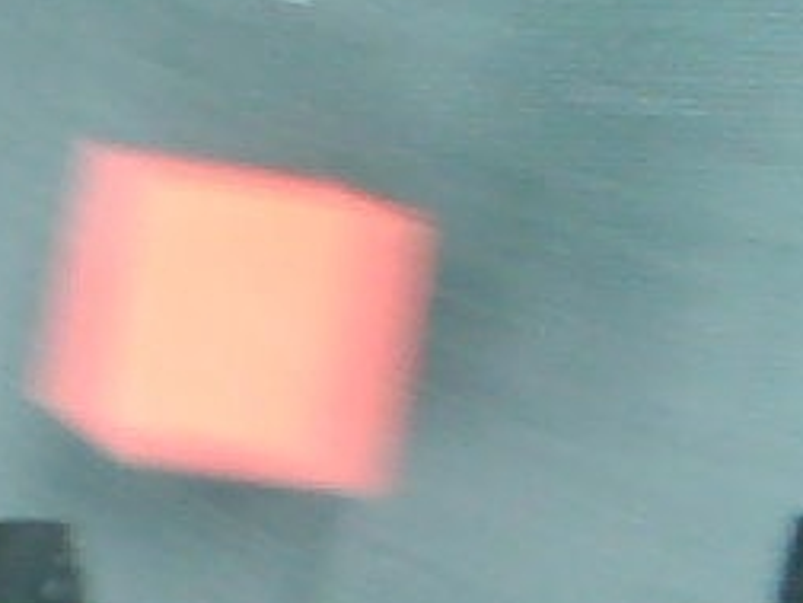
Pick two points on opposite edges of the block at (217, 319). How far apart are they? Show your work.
True span: about 5.3 cm
Endpoints: (48, 290), (418, 355)
Span in pixels = sqrt((418 - 48)^2 + (355 - 290)^2) = 376 px
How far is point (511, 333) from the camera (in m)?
0.223
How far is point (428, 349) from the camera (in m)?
0.223
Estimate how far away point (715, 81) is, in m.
0.223
